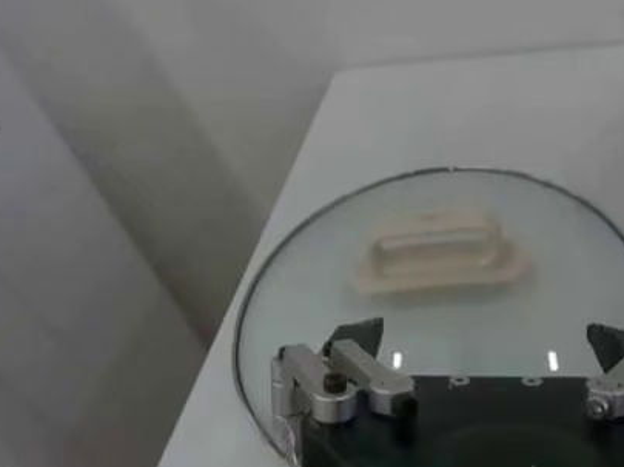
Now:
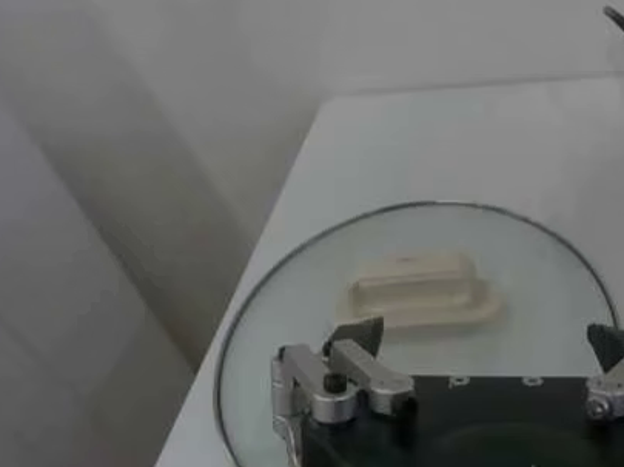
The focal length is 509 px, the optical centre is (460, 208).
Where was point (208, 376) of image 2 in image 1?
[226, 345]
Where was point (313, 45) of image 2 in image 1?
[325, 14]
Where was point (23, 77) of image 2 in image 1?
[32, 52]
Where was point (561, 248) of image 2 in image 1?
[587, 212]
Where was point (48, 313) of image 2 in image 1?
[62, 288]
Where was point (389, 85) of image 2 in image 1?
[402, 56]
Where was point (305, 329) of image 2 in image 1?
[324, 297]
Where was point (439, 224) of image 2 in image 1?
[460, 189]
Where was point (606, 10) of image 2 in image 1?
out of view
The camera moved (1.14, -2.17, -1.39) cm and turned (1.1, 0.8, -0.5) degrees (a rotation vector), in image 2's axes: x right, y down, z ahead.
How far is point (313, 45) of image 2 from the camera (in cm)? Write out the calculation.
In image 1: (325, 14)
Lens distortion: small
Without the rotation = (325, 14) rotated by (-1.1, -0.8, 0.5) degrees = (320, 23)
Parallax in y = 23 - 45 = -22 px
Pixels from centre = 23 - 208 = -185 px
Depth = (focal length × move down - pixels from centre × move ahead) / parallax = (509 × (-2.17) - (-185) × (-1.39)) / (-22) = (-1104.53 - 257.15) / (-22) = -1361.68 / (-22) = 61.9 cm
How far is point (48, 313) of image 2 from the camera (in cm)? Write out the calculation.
In image 1: (62, 288)
Lens distortion: small
Without the rotation = (62, 288) rotated by (-1.1, -0.8, 0.5) degrees = (48, 295)
Parallax in y = 295 - 313 = -18 px
Pixels from centre = 295 - 208 = 87 px
Depth = (focal length × move down - pixels from centre × move ahead) / parallax = (509 × (-2.17) - 87 × (-1.39)) / (-18) = (-1104.53 - (-120.93)) / (-18) = -983.6 / (-18) = 54.6 cm
